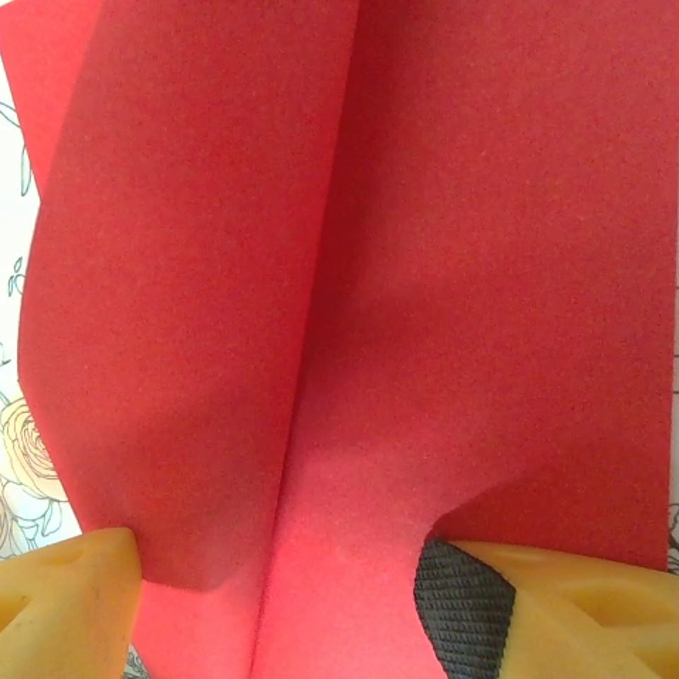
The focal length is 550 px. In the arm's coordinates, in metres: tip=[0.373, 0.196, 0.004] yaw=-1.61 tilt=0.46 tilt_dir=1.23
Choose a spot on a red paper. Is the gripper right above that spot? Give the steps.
Red paper: pixel (481, 392)
Spot straight below the gripper: (299, 549)
Offset right in the picture ≈ 0.028 m
Offset up in the picture ≈ 0.034 m
Picture right, in the arm's axes = (cos(yaw), sin(yaw)) = (cos(-1.61), sin(-1.61)) = (-0.039, -0.999)
Picture up, in the arm's axes = (-sin(yaw), cos(yaw)) = (0.999, -0.039)
Move = offset right · picture right + offset up · picture up = 0.028 · (-0.039, -0.999) + 0.034 · (0.999, -0.039) = (0.033, -0.029) m
Target = tip + move = (0.373, 0.196) + (0.033, -0.029) = (0.406, 0.167) m
Length of the move = √(0.033² + (-0.029)²) = 0.044 m
Lined up (within 0.02 m)? 0.044 ≥ 0.02, so no
